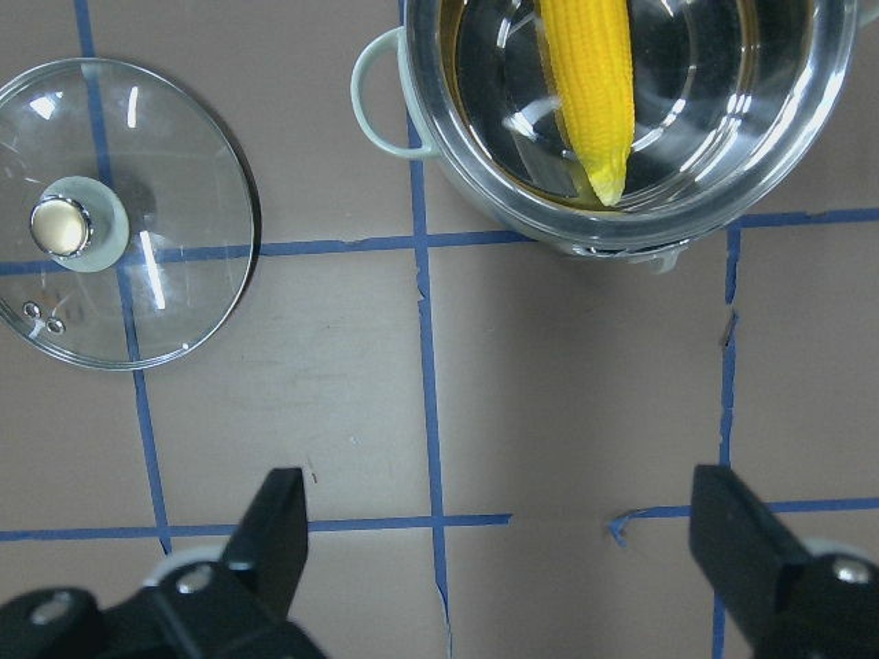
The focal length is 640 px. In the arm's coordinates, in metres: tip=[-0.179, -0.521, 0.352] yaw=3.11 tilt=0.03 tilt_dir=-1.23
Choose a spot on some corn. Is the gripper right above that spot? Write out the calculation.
Corn: at (587, 30)
Where the gripper would land: (481, 296)
Offset right in the picture ~ 0.062 m
Offset up in the picture ~ 0.170 m
Picture right, in the arm's axes = (cos(yaw), sin(yaw)) = (cos(3.11), sin(3.11)) = (-1.000, 0.032)
Picture up, in the arm's axes = (-sin(yaw), cos(yaw)) = (-0.032, -1.000)
Move = offset right * picture right + offset up * picture up = 0.062 * (-1.000, 0.032) + 0.170 * (-0.032, -1.000) = (-0.067, -0.168) m
New position = tip + move = (-0.179, -0.521) + (-0.067, -0.168) = (-0.246, -0.689) m
Length of the move = sqrt((-0.067)**2 + (-0.168)**2) = 0.181 m
Lined up (within 0.02 m)? 0.181 >= 0.02, so no
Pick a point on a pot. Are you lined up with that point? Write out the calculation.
Pot: at (739, 78)
Where the gripper would land: (481, 296)
Offset right in the picture ~ 0.164 m
Offset up in the picture ~ 0.147 m
Picture right, in the arm's axes = (cos(yaw), sin(yaw)) = (cos(3.11), sin(3.11)) = (-1.000, 0.032)
Picture up, in the arm's axes = (-sin(yaw), cos(yaw)) = (-0.032, -1.000)
Move = offset right * picture right + offset up * picture up = 0.164 * (-1.000, 0.032) + 0.147 * (-0.032, -1.000) = (-0.169, -0.142) m
New position = tip + move = (-0.179, -0.521) + (-0.169, -0.142) = (-0.348, -0.663) m
Length of the move = sqrt((-0.169)**2 + (-0.142)**2) = 0.221 m
Lined up (within 0.02 m)? 0.221 >= 0.02, so no
